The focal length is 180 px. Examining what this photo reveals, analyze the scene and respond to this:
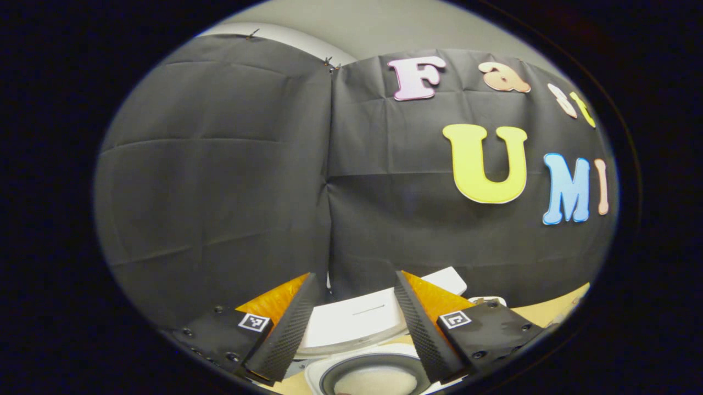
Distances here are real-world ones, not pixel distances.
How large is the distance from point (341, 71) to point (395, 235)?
1121 mm

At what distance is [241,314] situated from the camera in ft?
0.216

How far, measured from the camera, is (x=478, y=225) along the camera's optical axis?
1.615 feet

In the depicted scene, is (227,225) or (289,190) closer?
(227,225)

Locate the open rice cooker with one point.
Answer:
[368,373]

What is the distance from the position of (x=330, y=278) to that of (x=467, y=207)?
2.463 feet

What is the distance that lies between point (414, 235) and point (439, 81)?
75.6 cm

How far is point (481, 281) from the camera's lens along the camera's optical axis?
0.482m

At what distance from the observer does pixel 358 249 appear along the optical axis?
0.743 meters

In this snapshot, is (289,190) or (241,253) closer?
(241,253)

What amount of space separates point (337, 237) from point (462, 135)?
0.719 m

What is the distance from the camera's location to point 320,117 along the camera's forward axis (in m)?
0.811

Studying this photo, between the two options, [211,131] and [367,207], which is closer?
[211,131]

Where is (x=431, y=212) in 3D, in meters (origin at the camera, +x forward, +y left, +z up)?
(0.582, -0.282, -0.052)

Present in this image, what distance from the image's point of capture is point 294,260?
2.273 ft

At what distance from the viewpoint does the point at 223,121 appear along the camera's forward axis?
0.451m

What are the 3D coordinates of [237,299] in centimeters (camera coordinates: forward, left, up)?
(47.1, 45.5, -44.9)

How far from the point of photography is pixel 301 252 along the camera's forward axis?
0.726m
